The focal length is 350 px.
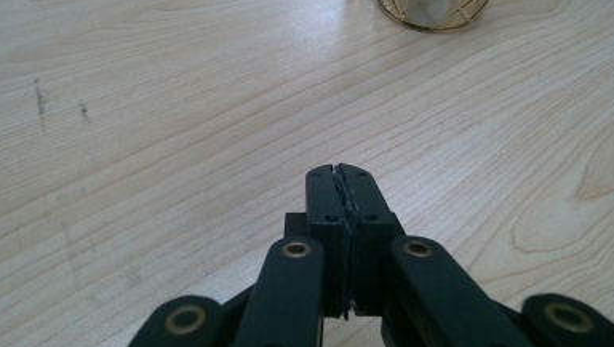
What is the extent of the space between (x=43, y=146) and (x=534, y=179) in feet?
0.80

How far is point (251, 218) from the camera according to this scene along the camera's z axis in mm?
155

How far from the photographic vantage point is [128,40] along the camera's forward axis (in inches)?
8.37

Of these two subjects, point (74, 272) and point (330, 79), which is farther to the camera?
point (330, 79)

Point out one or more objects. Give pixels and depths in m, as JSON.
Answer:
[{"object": "cup", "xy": [438, 3], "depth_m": 0.202}]

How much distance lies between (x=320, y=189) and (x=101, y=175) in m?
0.12

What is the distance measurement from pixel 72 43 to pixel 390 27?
19.9 centimetres

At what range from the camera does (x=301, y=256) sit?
0.234 feet

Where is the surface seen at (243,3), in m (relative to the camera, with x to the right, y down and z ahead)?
(-0.042, -0.113, 0.230)

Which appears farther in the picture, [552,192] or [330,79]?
[330,79]

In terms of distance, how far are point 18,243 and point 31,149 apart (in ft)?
0.17

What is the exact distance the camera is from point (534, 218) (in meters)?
0.15

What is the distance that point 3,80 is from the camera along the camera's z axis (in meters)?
0.20

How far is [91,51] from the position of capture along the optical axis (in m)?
0.21

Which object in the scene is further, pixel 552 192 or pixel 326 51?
pixel 326 51

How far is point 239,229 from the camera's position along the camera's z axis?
0.15 m

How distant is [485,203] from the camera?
159mm

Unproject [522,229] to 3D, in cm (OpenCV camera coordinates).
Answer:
(9.4, 2.4, 15.3)
